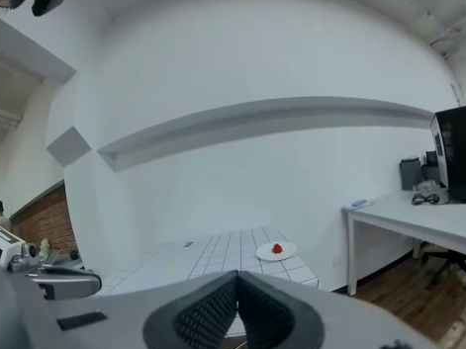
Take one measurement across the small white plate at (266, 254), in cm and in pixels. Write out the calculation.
True span ≈ 15.3 cm
Edges: (255, 251), (296, 251)
Span in the image = 296 - 255 = 41 px
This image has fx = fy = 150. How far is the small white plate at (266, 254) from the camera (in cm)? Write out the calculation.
Distance from the camera = focal length · true span / span in the image = 150 · 15.3 / 41 = 56.0 cm
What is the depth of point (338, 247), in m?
0.952
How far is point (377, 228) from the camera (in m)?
0.941
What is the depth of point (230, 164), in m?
0.908
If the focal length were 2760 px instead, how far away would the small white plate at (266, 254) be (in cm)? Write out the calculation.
Distance from the camera = focal length · true span / span in the image = 2760 · 15.3 / 41 = 1030.0 cm
